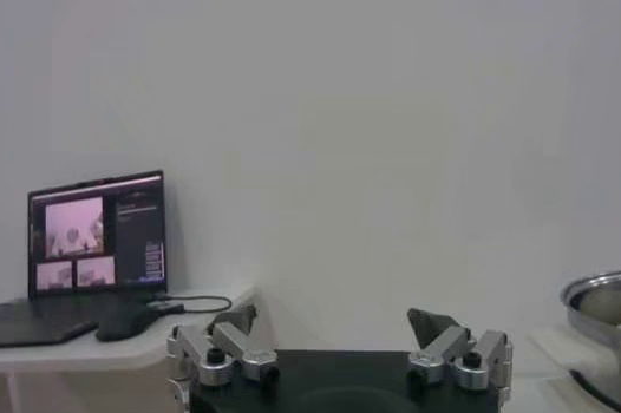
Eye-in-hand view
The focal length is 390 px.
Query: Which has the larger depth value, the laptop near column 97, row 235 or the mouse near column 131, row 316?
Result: laptop
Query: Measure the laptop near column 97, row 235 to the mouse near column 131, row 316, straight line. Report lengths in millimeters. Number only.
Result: 381
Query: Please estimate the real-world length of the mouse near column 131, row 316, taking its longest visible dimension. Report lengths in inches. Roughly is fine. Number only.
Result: 3
